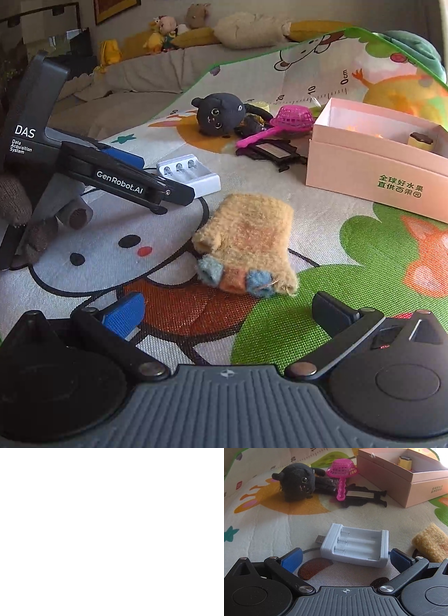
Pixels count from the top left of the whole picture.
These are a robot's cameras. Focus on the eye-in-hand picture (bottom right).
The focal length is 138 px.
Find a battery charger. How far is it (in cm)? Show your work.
Position in the image: (356, 547)
Opposite edges: (323, 541), (388, 549)
Apparent size = √((388 − 323)² + (549 − 541)²) = 65 px
Physical size ≈ 7.1 cm
Distance = focal length × physical size ÷ apparent size = 138 × 7.1 ÷ 65 = 15.1 cm
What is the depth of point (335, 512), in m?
0.231
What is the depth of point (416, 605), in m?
0.045
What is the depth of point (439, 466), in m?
0.304
